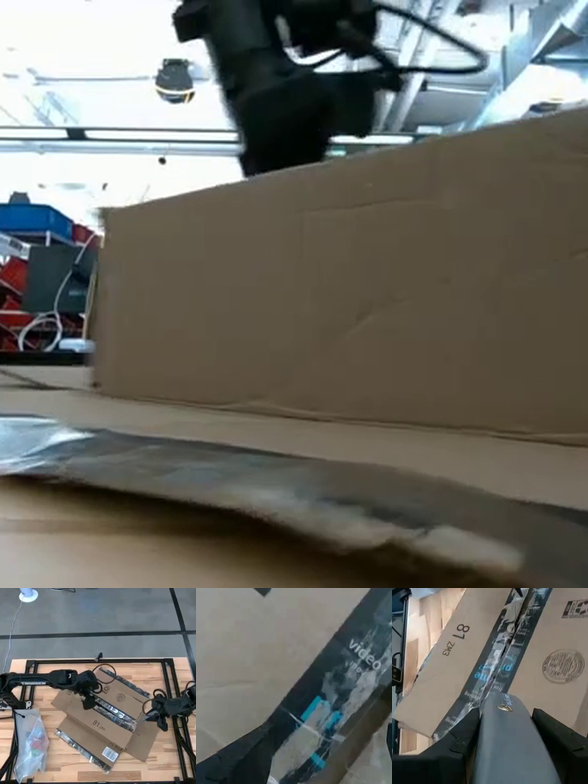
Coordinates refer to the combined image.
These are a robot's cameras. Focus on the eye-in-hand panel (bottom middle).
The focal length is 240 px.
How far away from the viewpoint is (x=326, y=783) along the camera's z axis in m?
0.11

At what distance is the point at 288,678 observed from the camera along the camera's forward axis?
0.356ft

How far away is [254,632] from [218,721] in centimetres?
4.2

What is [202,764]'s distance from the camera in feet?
0.22

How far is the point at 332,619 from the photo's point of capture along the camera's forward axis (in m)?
0.11

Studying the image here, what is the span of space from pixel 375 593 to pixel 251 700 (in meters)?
0.08

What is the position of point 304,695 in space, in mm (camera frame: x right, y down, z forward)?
(5, 4, 108)

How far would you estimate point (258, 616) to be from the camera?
0.360ft

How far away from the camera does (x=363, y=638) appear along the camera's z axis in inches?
4.33

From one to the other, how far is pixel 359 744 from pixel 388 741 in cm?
1.5

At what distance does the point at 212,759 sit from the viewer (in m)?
0.07

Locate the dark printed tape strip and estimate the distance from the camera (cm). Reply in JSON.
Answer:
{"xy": [348, 650], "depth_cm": 11.0}

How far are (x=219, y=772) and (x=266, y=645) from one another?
63 mm

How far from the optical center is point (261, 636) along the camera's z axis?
0.11 metres

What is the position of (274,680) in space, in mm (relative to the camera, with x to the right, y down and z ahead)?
(-9, -2, 108)
